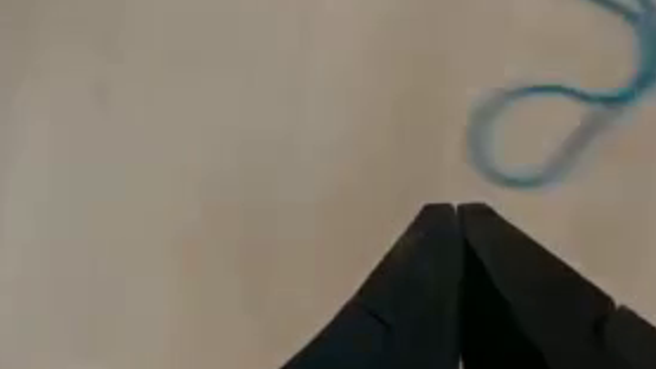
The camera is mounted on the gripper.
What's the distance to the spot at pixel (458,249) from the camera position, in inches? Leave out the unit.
3.5
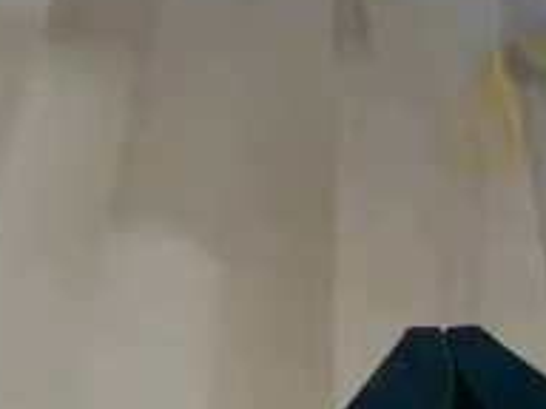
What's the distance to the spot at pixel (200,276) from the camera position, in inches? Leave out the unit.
14.8
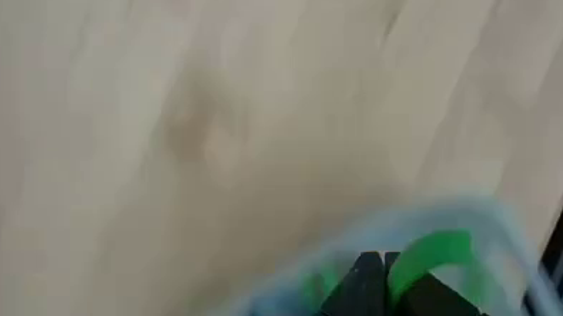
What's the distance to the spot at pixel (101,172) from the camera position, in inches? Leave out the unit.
9.5
